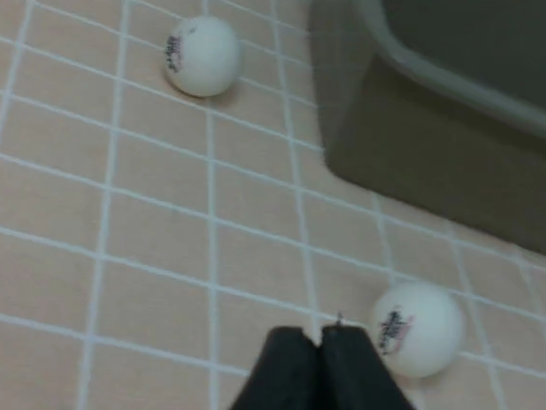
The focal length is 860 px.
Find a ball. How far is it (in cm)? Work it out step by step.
Position in the image: (416, 329)
Opposite edges: (396, 286), (439, 371)
Size in pixels = sqrt((439 - 396)^2 + (371 - 286)^2) = 95 px
True size ≈ 3.8 cm
Depth = focal length * true size / size in pixels = 860 * 3.8 / 95 = 34.4 cm
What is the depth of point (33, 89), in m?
0.380
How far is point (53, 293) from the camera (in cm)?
30.7
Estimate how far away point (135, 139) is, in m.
0.390
